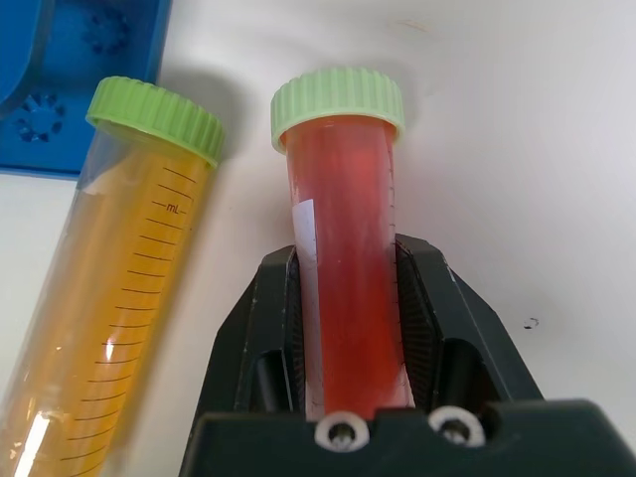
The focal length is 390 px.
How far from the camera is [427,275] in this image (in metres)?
0.08

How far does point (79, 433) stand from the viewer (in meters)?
0.10

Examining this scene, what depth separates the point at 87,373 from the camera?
102 mm

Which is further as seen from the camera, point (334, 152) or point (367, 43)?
point (367, 43)

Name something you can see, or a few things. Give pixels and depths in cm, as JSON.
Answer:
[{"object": "red tube", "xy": [342, 278], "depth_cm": 8.6}]

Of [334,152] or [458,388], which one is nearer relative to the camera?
[458,388]

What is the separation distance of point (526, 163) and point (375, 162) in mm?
52

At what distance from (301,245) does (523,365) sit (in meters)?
0.05

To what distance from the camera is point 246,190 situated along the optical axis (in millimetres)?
120

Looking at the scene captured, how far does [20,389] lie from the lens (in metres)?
0.10

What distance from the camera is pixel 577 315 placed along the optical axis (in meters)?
0.11

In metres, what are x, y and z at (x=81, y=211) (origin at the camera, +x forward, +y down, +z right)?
(0.102, -0.007, -0.061)

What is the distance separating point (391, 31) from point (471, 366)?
10.1cm

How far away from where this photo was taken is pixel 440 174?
11.4 cm

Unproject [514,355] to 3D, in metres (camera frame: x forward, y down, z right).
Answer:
(0.063, 0.019, 0.032)

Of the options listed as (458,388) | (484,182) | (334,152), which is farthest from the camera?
(484,182)

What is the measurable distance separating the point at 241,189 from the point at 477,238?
70 millimetres

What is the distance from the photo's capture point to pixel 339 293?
0.09m
